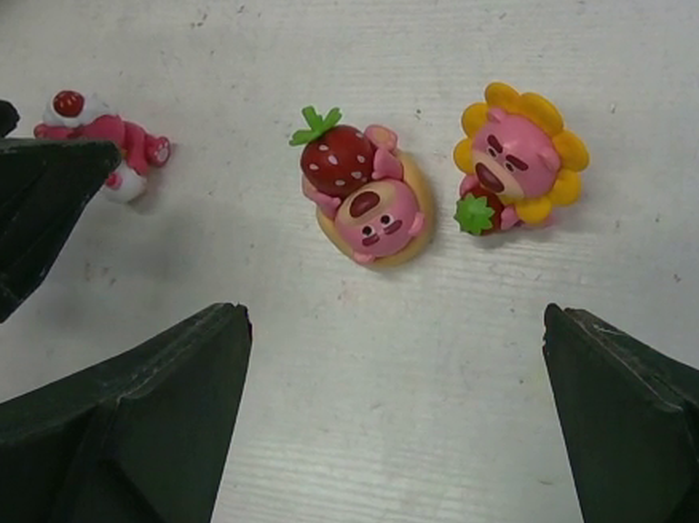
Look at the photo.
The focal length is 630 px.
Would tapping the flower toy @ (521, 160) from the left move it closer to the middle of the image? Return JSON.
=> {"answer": "no"}
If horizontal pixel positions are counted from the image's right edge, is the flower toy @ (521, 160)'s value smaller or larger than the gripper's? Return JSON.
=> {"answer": "smaller"}
